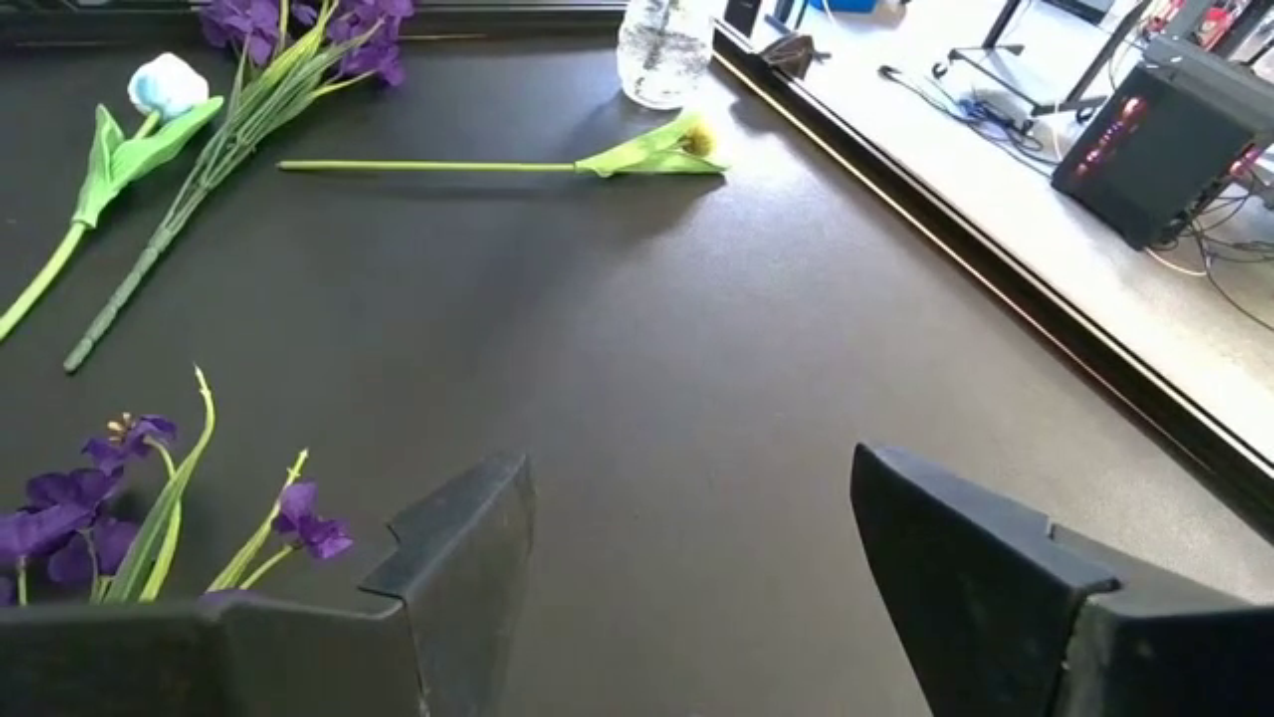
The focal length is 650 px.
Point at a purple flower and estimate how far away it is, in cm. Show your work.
Position in the image: (315, 534)
Edge pixels: (284, 491), (327, 556)
Size in the image = sqrt((327 - 284)^2 + (556 - 491)^2) = 78 px
Physical size ≈ 2.5 cm
Distance = focal length * physical size / size in the image = 650 * 2.5 / 78 = 20.8 cm
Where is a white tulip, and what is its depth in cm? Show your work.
Position in the image: (166, 86)
Edge pixels: (135, 105), (194, 71)
Size in the image = sqrt((194 - 135)^2 + (105 - 71)^2) = 68 px
Physical size ≈ 3.7 cm
Distance = focal length * physical size / size in the image = 650 * 3.7 / 68 = 35.4 cm
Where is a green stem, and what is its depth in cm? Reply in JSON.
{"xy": [36, 287], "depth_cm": 28.5}
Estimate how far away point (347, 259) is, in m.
0.34
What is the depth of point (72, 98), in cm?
38.1
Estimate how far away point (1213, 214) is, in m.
2.67
